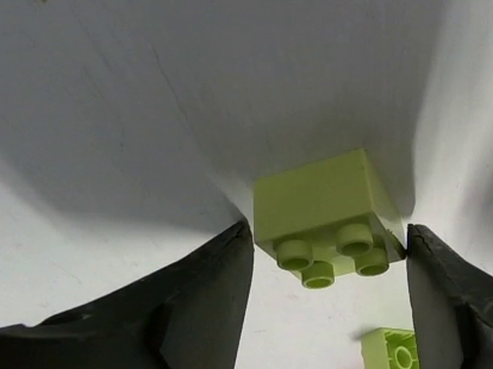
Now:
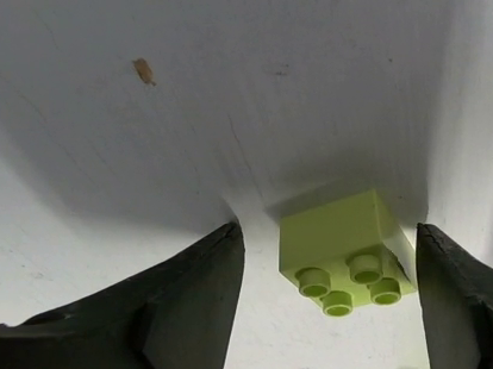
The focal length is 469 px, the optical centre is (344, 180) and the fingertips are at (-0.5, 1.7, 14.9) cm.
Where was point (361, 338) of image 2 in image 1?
[321, 299]
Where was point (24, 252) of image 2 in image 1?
out of view
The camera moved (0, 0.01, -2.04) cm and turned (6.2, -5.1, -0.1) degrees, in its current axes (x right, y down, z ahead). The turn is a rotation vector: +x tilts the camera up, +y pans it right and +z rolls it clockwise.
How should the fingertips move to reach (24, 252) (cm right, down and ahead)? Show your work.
Match in image 1: out of view, so can't triangulate
Depth by eye ≈ 15.1 cm
Right of the camera ≈ -10.5 cm
Down from the camera ≈ 2.4 cm
Offset = (right, down, depth) - fingertips = (-10.5, 2.4, 15.1) - (-0.5, 1.7, 14.9) = (-10.0, 0.7, 0.2) cm
Between the fingers? no
